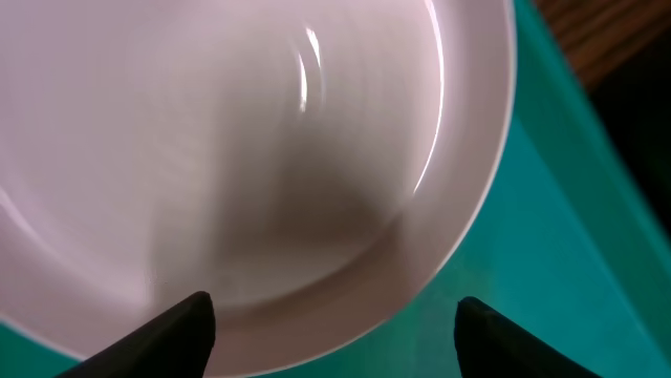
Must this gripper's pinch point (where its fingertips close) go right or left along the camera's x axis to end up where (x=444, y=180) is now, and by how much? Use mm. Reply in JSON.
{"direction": "right", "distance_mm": 38}

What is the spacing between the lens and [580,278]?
13.4cm

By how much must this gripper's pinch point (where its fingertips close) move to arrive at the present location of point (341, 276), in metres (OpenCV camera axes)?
(0.003, -0.003, 0.028)

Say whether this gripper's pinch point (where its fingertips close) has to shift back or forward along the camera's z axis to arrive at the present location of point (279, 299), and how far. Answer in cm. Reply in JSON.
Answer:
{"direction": "forward", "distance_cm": 2.9}

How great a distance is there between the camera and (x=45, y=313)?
0.373 ft

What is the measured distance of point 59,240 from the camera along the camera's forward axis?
0.388ft

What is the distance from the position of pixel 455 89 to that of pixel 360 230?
2.30 inches

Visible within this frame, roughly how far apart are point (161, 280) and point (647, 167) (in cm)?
17.8

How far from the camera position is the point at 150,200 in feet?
0.391

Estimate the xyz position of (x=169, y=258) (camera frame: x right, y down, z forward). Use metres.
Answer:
(-0.060, 0.025, 0.121)

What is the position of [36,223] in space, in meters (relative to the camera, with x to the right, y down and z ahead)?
(-0.104, 0.011, 0.117)

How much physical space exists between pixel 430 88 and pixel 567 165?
0.190 ft

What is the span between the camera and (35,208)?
0.116m

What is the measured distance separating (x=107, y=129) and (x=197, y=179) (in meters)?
0.034

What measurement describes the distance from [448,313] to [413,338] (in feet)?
0.055

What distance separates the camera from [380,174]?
0.120 m

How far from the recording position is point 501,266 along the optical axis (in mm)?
132

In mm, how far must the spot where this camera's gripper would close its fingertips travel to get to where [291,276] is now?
32

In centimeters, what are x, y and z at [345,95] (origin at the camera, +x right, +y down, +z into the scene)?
(0.3, -3.3, 11.7)

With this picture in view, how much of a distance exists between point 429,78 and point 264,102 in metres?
0.057

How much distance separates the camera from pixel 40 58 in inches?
4.41

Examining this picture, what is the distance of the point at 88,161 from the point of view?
11.6cm
